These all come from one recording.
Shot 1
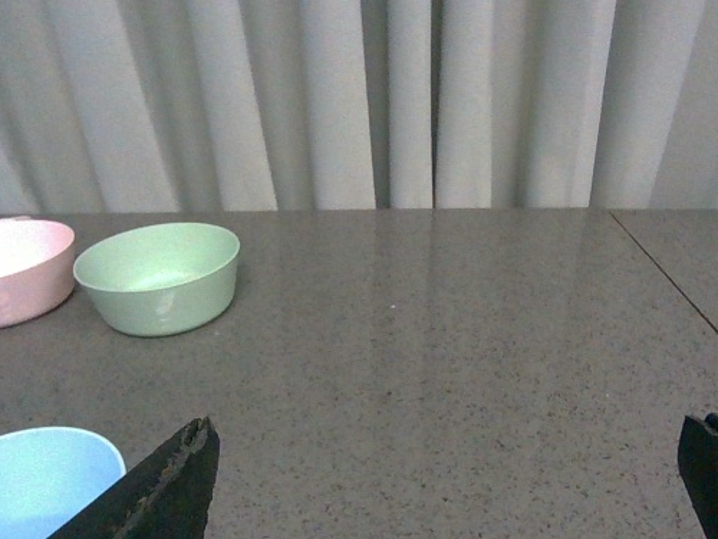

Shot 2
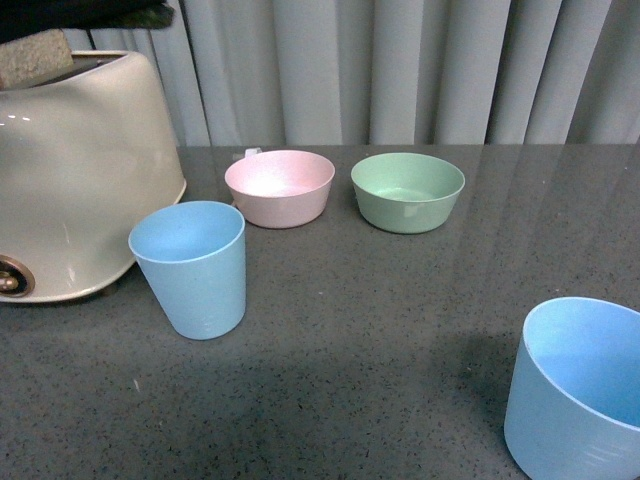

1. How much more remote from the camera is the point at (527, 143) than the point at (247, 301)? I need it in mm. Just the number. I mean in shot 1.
167
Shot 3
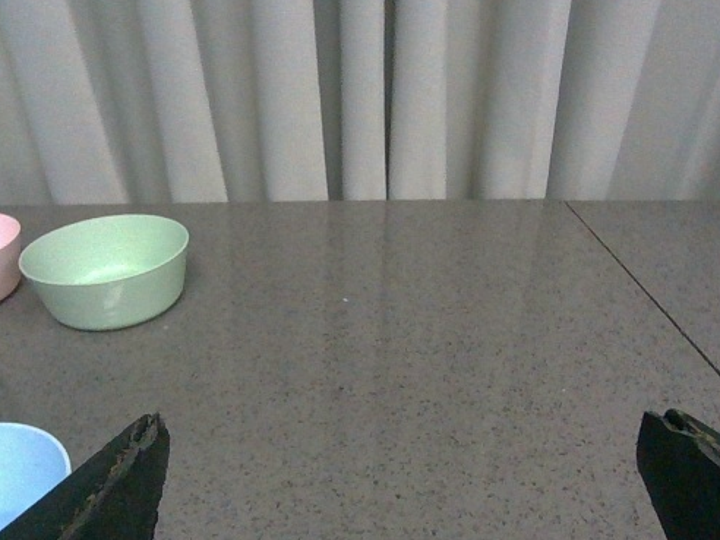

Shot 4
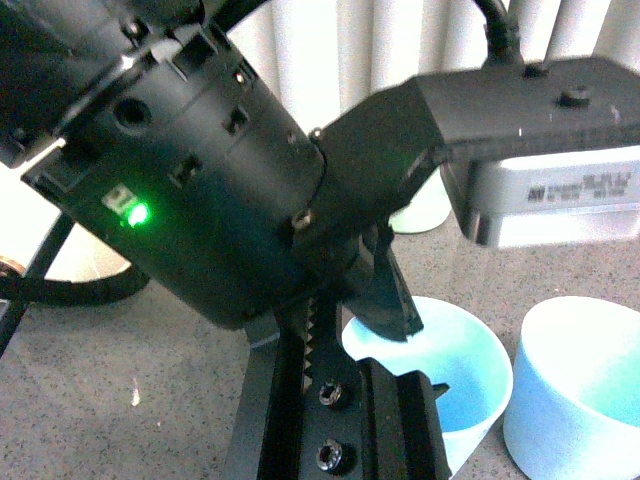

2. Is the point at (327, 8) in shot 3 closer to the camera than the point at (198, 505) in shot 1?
no
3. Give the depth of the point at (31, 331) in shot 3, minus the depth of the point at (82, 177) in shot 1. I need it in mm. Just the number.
-269
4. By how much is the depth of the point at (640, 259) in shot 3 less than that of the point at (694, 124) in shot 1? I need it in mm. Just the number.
89
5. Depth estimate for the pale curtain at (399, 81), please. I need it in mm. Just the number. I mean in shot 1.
587
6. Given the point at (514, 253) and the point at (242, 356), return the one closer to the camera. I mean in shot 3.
point at (242, 356)
